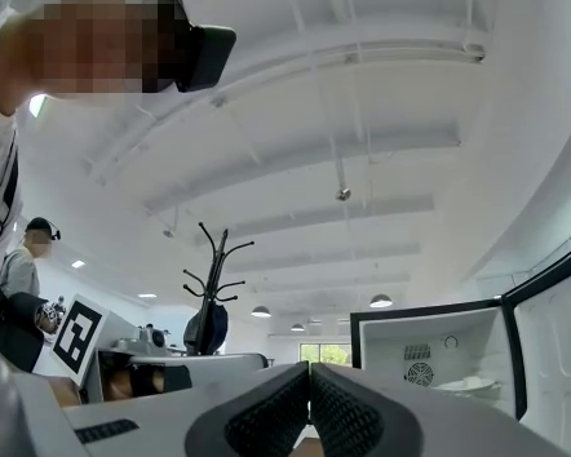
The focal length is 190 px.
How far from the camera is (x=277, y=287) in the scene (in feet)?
22.38

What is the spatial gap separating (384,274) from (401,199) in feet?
9.60

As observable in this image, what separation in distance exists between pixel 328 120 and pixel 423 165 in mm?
1890

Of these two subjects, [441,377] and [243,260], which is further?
[243,260]

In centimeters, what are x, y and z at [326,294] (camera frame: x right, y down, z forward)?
(143.9, 236.2, 654.6)

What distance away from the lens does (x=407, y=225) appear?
4062 mm

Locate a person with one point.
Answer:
(23,280)

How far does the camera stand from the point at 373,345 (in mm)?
571

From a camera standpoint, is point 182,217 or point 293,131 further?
point 182,217

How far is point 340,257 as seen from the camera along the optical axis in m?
5.24

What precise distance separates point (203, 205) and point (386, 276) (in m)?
5.67

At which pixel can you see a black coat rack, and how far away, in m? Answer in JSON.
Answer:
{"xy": [208, 294], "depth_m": 1.113}

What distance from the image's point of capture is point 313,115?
2733 mm

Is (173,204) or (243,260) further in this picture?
(243,260)

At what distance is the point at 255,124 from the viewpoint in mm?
2927

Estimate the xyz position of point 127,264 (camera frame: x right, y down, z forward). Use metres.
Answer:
(-5.264, 0.977, 5.544)

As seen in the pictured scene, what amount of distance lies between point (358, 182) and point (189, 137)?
3.06 m

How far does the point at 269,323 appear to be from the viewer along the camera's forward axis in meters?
7.29

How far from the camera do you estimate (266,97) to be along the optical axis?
2565mm
